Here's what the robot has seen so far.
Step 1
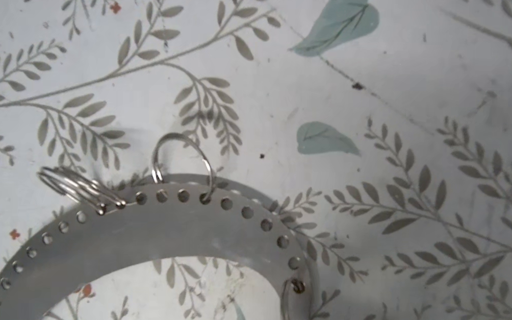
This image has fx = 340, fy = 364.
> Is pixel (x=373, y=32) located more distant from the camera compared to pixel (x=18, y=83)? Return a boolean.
False
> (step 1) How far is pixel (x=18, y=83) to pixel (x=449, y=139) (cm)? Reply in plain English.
16.7 cm or so.
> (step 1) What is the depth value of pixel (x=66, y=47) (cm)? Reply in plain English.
Around 15.5 cm.
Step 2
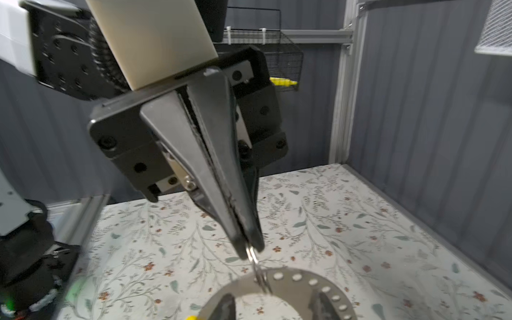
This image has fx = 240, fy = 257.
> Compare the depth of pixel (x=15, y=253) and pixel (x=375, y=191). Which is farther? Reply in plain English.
Looks like pixel (x=375, y=191).
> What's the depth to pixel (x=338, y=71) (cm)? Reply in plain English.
Estimated at 75.8 cm.
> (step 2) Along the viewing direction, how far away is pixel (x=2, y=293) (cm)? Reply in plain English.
Its depth is about 38.6 cm.
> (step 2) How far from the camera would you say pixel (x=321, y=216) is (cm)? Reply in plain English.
The depth is 58.3 cm.
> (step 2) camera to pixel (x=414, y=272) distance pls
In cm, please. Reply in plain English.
I'd say 42.7 cm.
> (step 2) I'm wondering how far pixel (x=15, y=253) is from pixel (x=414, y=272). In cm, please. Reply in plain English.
Looks like 64.1 cm.
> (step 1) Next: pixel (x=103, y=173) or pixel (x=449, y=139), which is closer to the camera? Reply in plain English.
Should be pixel (x=449, y=139).
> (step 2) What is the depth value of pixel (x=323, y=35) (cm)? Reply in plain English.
I'd estimate 68.4 cm.
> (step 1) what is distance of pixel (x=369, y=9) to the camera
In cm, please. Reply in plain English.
Close to 12.4 cm.
